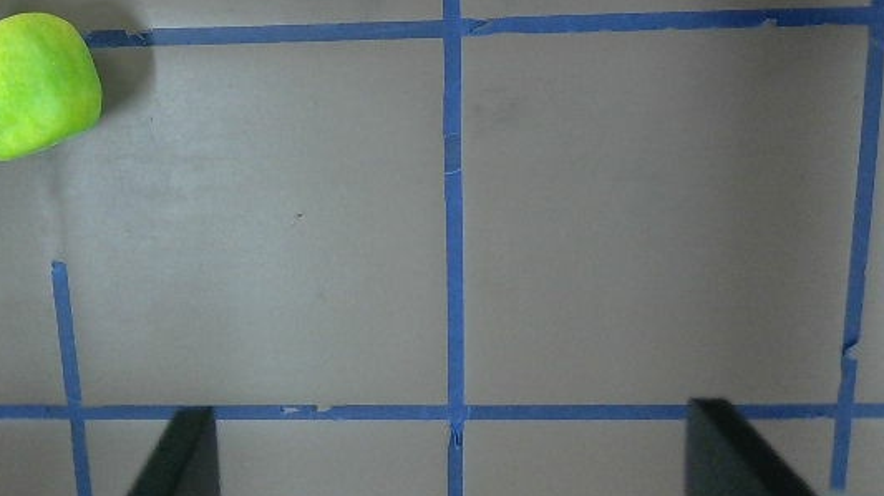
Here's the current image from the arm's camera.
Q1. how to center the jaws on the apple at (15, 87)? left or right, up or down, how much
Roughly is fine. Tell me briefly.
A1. 20 centimeters to the left and 6 centimeters up.

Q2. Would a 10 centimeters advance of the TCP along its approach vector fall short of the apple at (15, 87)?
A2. Yes.

